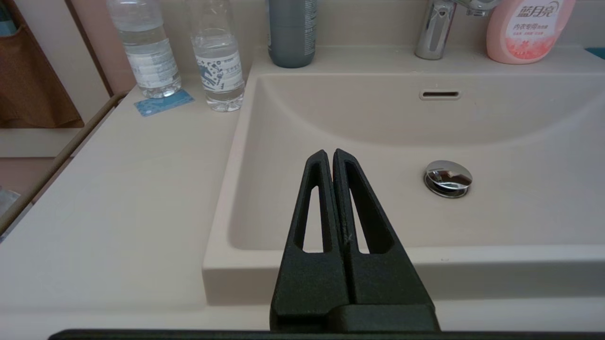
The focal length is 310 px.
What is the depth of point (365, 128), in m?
0.50
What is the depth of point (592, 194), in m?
0.42
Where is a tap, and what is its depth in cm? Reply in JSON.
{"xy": [436, 25], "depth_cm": 46.7}
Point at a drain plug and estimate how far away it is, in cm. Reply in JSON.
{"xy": [448, 178], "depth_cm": 44.7}
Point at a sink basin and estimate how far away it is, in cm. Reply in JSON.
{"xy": [530, 126], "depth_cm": 50.0}
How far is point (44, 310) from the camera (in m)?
0.25
